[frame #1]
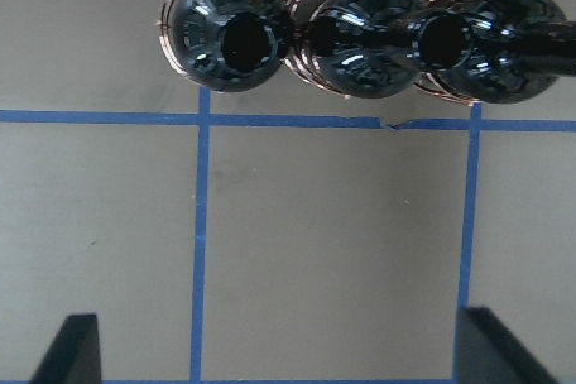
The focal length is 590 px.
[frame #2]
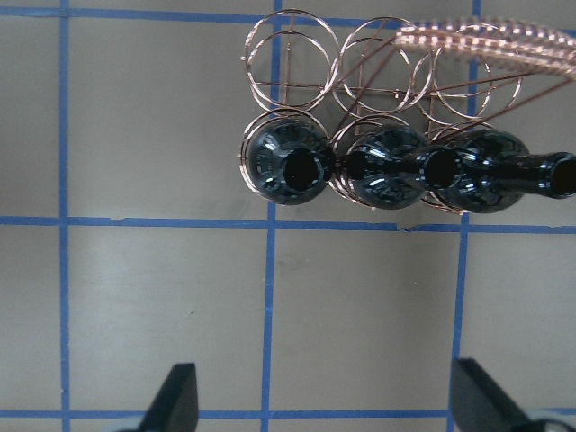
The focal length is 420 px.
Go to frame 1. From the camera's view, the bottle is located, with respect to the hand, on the right.
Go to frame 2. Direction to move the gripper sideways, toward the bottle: right.
